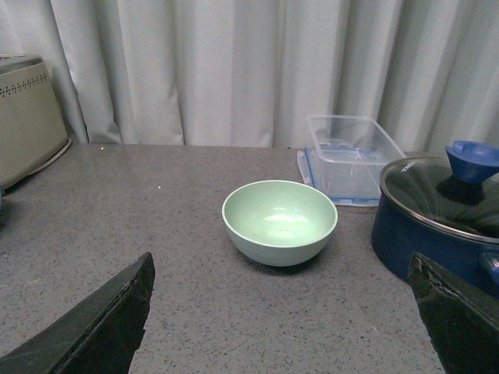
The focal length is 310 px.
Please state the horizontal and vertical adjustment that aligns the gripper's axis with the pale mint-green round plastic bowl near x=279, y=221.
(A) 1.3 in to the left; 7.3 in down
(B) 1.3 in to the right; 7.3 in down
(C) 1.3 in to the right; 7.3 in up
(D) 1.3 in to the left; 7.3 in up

B

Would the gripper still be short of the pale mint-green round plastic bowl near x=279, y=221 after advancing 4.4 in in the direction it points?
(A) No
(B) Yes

B

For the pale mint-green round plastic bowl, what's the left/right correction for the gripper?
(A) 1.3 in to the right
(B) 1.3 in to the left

A

